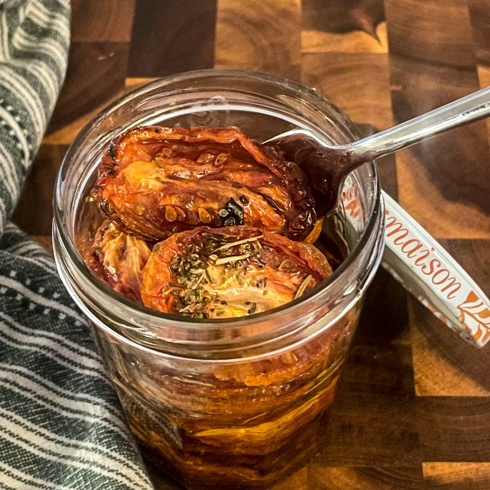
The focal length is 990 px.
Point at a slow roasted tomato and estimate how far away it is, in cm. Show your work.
Pixel: (200, 183)
Edges: (98, 173), (310, 195)
Apparent size = sqrt((310 - 98)**2 + (195 - 173)**2) = 213 px
Real size ~ 5.2 cm
Depth = focal length * real size / apparent size = 990 * 5.2 / 213 = 24.2 cm
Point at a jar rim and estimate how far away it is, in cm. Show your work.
Pixel: (209, 323)
Edges: (55, 216), (381, 198)
Apparent size = sqrt((381 - 55)**2 + (216 - 198)**2) = 326 px
Real size ~ 7.5 cm
Depth = focal length * real size / apparent size = 990 * 7.5 / 326 = 22.8 cm
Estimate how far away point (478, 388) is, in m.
0.287
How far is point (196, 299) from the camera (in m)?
0.229
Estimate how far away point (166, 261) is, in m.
0.231
